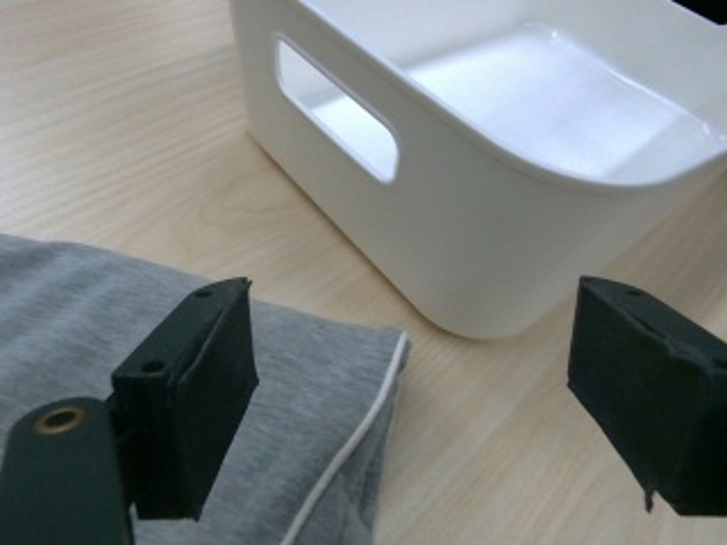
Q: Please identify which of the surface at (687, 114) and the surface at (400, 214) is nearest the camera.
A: surface at (400, 214)
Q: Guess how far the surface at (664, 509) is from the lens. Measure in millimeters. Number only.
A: 170
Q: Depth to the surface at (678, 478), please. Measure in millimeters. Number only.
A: 64
